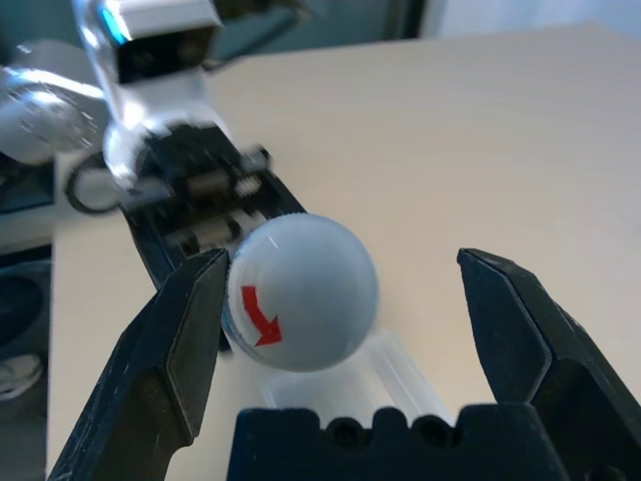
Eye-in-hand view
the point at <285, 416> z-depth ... 6.2 centimeters
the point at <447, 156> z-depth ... 54.1 centimeters
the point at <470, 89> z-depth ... 71.2 centimeters
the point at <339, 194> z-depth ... 46.8 centimeters
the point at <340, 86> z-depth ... 69.8 centimeters
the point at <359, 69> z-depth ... 76.0 centimeters
